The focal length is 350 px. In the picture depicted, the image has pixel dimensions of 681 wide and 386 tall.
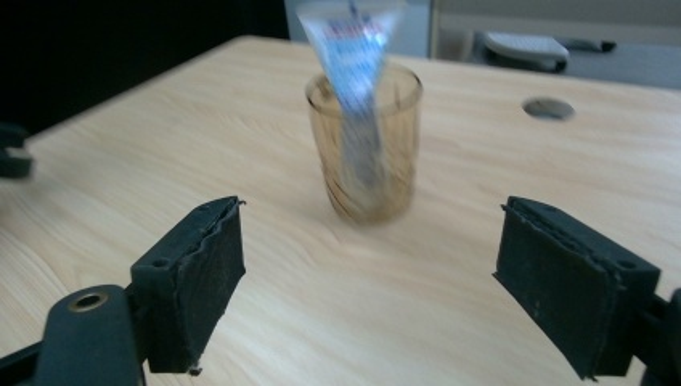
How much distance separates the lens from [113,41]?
45.33 inches

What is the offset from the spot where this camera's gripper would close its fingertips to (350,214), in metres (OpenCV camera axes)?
(0.000, 0.011, 0.164)

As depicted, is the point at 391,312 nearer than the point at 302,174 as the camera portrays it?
Yes

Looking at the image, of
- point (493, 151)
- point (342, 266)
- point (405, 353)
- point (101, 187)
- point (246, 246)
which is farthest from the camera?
point (101, 187)

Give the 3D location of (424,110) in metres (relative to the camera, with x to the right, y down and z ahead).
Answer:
(0.099, -0.096, 0.405)

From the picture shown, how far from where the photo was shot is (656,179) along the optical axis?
28.1cm

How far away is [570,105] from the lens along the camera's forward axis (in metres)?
0.38

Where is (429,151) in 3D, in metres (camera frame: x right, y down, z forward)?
(0.088, -0.040, 0.345)

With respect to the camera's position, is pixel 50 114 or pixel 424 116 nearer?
pixel 424 116

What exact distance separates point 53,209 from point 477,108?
0.46 metres

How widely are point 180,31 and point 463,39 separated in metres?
1.19

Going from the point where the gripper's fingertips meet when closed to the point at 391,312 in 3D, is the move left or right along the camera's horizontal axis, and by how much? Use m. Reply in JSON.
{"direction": "right", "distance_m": 0.024}

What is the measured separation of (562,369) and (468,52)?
5.848 feet

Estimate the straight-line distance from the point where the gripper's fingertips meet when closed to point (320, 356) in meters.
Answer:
0.13

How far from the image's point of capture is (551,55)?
161.6 centimetres

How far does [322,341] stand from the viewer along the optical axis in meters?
0.21

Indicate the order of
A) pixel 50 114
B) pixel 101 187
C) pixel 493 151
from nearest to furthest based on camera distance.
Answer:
pixel 493 151 → pixel 101 187 → pixel 50 114

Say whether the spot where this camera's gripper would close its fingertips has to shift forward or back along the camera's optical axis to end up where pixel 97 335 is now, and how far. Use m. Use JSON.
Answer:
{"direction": "back", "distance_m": 0.061}

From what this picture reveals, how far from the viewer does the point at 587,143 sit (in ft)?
1.07

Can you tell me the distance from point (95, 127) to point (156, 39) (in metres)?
0.98

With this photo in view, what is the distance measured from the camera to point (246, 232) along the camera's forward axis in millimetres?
292

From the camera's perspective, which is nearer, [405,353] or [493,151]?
[405,353]

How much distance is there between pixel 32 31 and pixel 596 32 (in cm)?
169.7

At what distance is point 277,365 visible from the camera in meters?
0.21

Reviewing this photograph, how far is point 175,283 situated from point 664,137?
0.42m

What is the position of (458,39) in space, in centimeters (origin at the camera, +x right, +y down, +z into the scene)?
(51.2, -66.1, 150.0)

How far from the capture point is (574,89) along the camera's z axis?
401 millimetres
